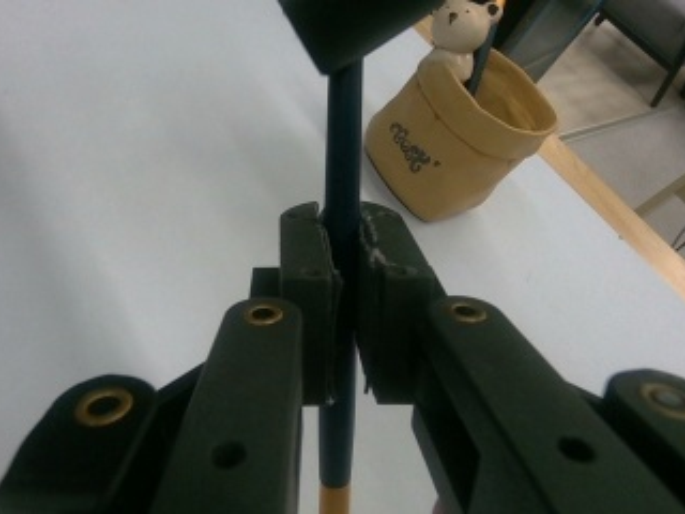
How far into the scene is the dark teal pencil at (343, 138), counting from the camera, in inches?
3.7 inches
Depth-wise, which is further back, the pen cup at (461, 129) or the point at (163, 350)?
the pen cup at (461, 129)
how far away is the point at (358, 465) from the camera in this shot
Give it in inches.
7.2 inches
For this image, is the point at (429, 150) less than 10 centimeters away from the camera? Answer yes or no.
no
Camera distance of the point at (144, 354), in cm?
17.1 centimeters
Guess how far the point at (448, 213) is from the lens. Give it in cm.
27.9 centimeters
